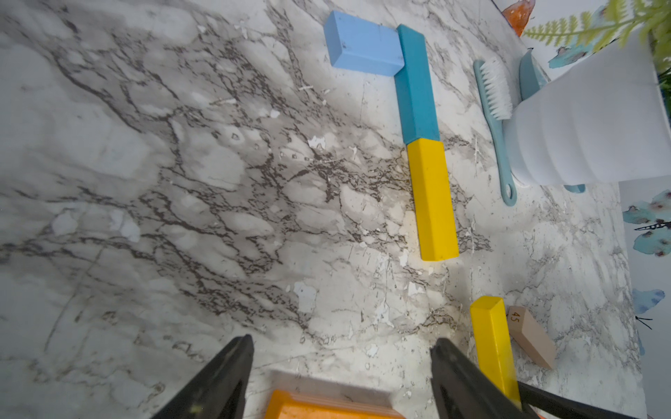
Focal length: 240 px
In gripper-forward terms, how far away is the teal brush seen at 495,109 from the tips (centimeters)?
That'd be 22.4 cm.

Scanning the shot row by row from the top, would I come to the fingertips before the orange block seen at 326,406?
Yes.

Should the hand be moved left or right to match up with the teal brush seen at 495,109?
Right.

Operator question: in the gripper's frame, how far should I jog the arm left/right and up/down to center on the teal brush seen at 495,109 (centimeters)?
Move 17.6 cm to the right and 6.7 cm up.

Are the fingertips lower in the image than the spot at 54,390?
No.

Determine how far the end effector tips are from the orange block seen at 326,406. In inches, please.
About 2.0 in.

